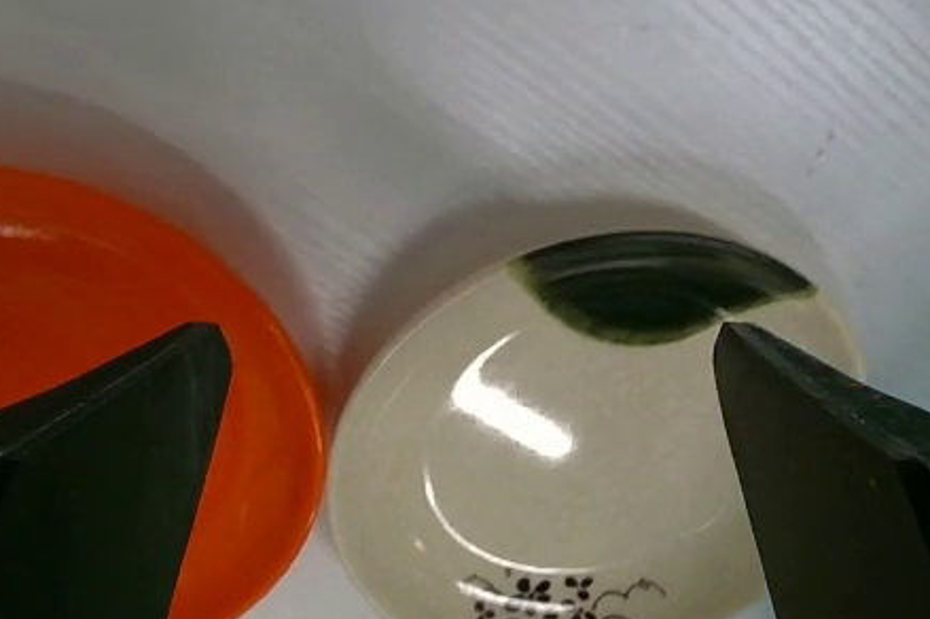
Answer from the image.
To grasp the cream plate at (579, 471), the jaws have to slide right.
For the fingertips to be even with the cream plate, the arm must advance 19 millimetres.
